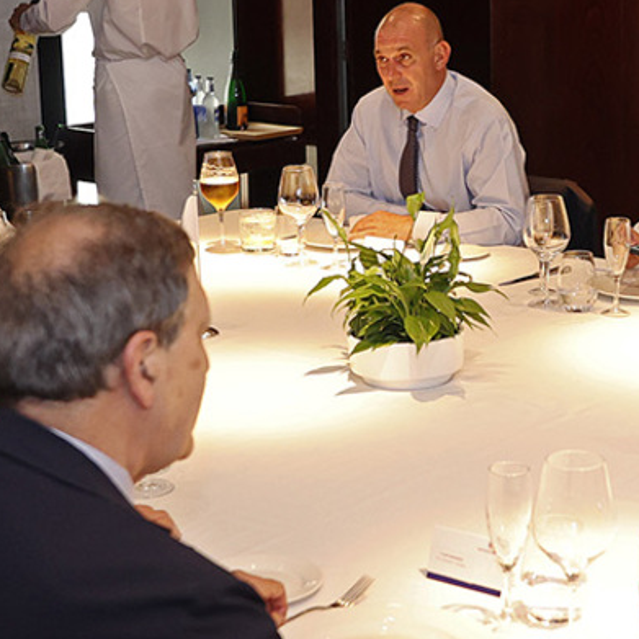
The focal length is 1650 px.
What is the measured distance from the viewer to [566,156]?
23.3 feet

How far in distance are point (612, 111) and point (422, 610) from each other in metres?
5.11

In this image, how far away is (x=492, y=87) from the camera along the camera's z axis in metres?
7.24

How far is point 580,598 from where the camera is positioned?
2016 millimetres

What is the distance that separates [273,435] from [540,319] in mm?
981

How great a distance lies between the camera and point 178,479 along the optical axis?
8.46 ft

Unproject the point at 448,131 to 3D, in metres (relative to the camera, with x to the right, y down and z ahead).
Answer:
(0.38, -0.56, 4.92)

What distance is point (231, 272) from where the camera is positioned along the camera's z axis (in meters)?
4.19

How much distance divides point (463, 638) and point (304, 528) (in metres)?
0.48

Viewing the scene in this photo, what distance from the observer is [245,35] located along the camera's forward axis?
8.59 metres

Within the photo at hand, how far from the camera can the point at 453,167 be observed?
16.1 feet

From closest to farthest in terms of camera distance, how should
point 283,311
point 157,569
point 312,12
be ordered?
point 157,569 < point 283,311 < point 312,12

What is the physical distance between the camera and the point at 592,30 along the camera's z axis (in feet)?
22.5

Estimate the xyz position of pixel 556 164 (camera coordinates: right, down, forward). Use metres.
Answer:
(1.02, -0.67, 7.12)

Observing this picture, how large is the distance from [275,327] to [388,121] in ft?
5.49

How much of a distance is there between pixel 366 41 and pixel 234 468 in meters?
6.28

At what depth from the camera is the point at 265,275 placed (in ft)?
13.6

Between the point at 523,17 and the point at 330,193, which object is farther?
the point at 523,17

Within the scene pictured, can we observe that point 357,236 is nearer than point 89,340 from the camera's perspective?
No

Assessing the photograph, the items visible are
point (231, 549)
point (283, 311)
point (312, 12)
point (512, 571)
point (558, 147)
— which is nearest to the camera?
point (512, 571)

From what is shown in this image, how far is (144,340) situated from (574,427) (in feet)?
4.12

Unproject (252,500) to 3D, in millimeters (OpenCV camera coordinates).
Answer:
(-99, 270, 2471)

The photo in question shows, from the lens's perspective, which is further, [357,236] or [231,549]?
[357,236]
